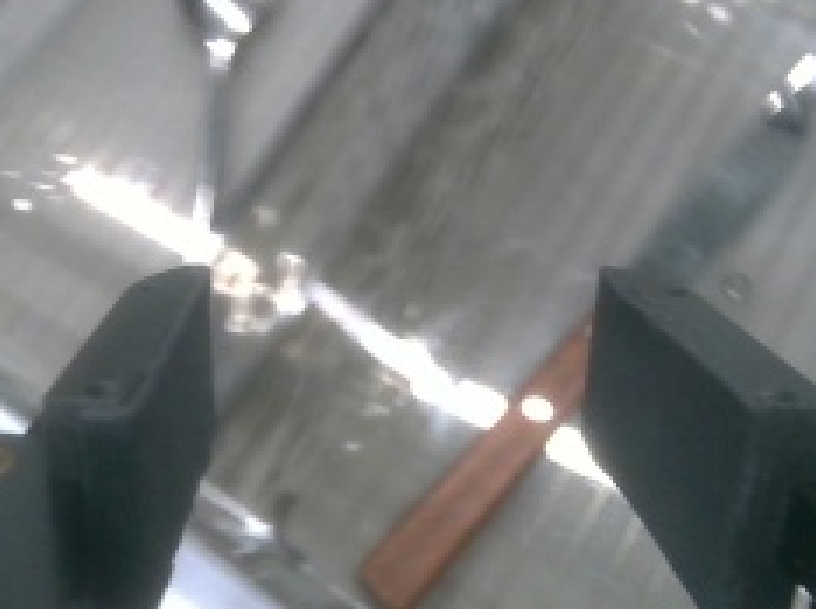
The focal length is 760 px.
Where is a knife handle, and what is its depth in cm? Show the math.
Position in the image: (418, 551)
Edge pixels: (471, 448), (513, 485)
Size in the image = √((513 - 471)² + (485 - 448)²) = 56 px
Real size ≈ 1.4 cm
Depth = focal length × real size / size in the image = 760 × 1.4 / 56 = 19.0 cm
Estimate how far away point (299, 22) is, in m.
0.275
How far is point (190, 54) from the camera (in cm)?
27.5
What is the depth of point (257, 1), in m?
0.281
